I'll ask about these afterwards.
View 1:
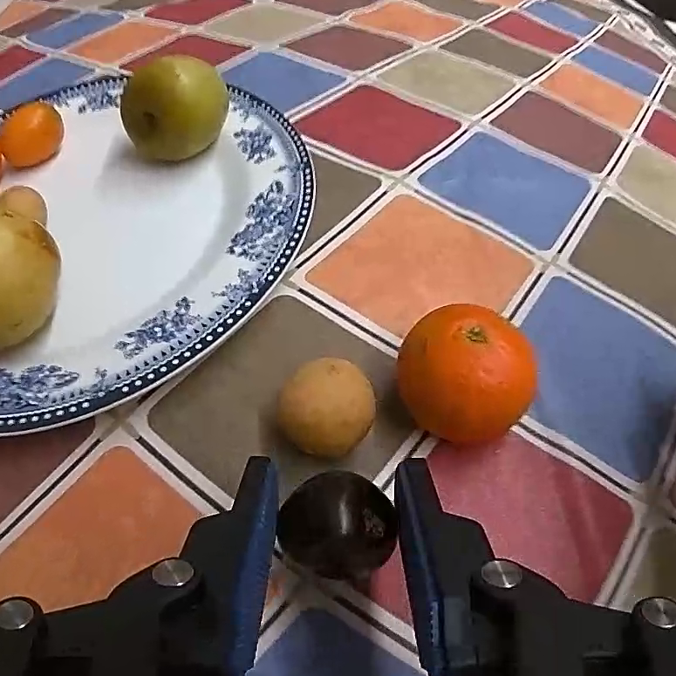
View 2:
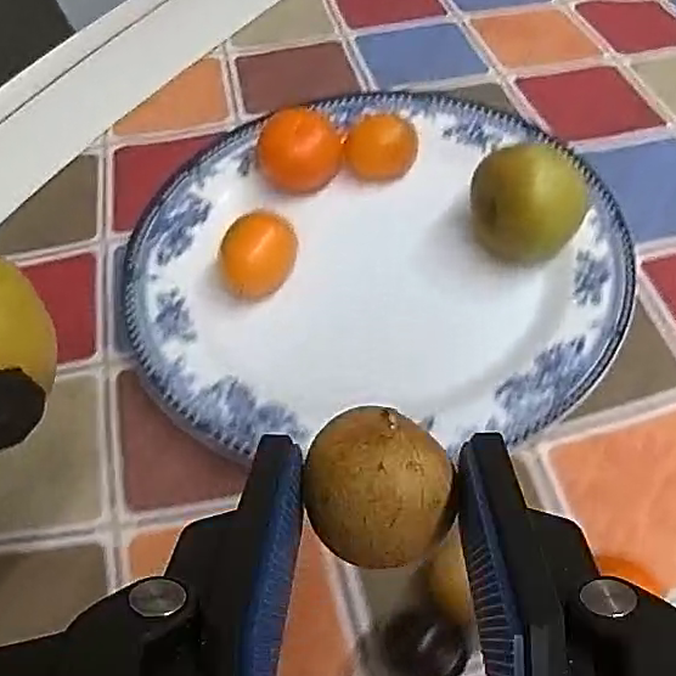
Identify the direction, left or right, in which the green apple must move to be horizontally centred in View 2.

Left

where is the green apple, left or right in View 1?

Left

